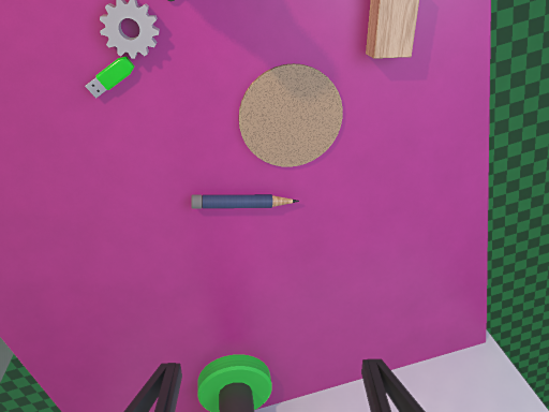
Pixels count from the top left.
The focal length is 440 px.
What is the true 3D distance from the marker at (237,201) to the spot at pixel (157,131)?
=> ~3.7 inches.
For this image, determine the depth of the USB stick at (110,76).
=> ~13.5 inches.
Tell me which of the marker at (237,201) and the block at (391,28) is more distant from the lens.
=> The marker.
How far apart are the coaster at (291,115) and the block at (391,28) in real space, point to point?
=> ~4.2 inches.
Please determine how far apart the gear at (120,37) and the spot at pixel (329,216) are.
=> ~9.8 inches.
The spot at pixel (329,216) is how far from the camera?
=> ~17.6 inches.
